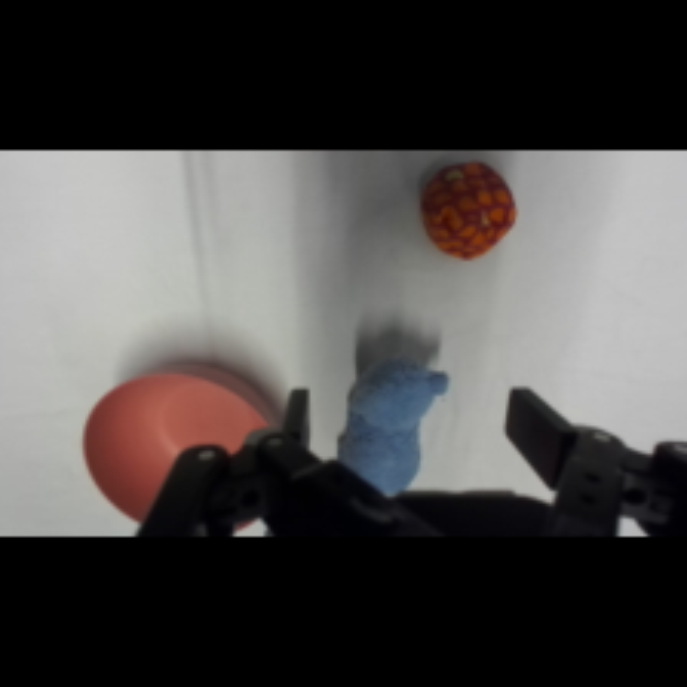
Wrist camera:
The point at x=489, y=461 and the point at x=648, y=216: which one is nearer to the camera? The point at x=648, y=216.
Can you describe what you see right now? I see a pale surface with a pinkish-red bowl, a fuzzy blue toy-like object between my gripper's black fingers, and a round orange and dark red patterned object farther away.
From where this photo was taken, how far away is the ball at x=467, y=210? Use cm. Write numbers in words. Twenty-five centimetres.
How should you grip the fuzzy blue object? Gently close the fingers around its sides
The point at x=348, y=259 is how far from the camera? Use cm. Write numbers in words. Thirty-one centimetres.
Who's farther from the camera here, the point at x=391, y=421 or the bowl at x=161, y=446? The bowl.
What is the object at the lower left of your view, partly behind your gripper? A pinkish-red bowl
